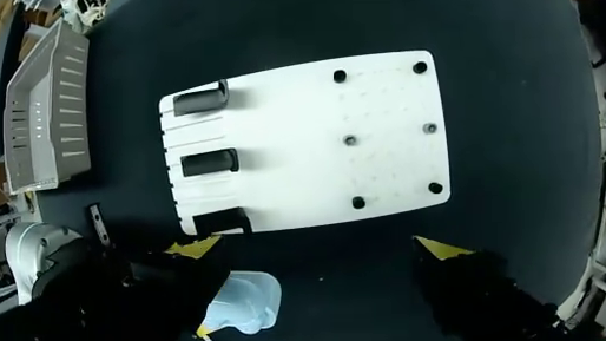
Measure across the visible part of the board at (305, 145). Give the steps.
Physical size ≈ 15.9 cm
Opposite edges: (294, 65), (316, 225)
Size in pixels = √((316 − 294)² + (225 − 65)²) = 162 px
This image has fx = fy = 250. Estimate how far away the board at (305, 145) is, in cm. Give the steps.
Distance from the camera = focal length × physical size ÷ size in pixels = 250 × 15.9 ÷ 162 = 24.5 cm
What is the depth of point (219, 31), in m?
0.237
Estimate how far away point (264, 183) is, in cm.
23.9
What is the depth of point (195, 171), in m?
0.215
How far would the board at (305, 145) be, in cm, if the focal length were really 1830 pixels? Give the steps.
Distance from the camera = focal length × physical size ÷ size in pixels = 1830 × 15.9 ÷ 162 = 179.6 cm
